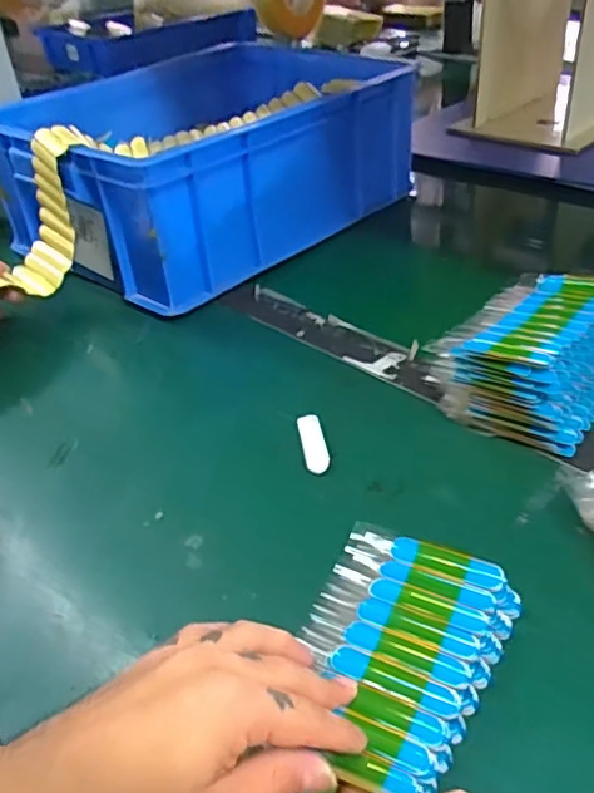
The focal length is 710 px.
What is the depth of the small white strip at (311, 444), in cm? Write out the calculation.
Endpoints: (307, 414), (321, 475)
Physical size ≈ 4.3 cm
Apparent size = √((321 - 307)² + (475 - 414)²) = 63 px
Distance from the camera = focal length × physical size / apparent size = 710 × 4.3 / 63 = 48.5 cm
